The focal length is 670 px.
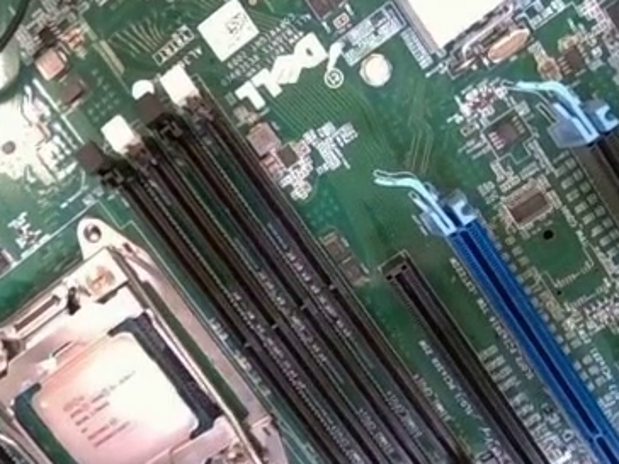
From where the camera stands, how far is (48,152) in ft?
0.643

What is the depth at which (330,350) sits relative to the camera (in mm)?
199

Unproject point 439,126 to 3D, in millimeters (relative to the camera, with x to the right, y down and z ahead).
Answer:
(36, -29, 194)

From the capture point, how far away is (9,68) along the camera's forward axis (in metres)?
0.192

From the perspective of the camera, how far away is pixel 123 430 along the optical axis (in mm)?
201

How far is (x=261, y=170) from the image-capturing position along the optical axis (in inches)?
7.57

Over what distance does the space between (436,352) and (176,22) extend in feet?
0.401

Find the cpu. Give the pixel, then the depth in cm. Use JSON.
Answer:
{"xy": [109, 401], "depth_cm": 19.9}

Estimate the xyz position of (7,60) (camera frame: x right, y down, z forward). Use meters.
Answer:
(-0.087, -0.050, 0.192)

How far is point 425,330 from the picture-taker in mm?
196

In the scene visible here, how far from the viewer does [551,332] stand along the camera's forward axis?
0.659 feet

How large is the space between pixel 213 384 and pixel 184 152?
71 millimetres

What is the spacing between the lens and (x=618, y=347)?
20.3cm

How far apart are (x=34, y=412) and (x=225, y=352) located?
0.066m

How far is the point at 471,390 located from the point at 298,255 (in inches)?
2.50
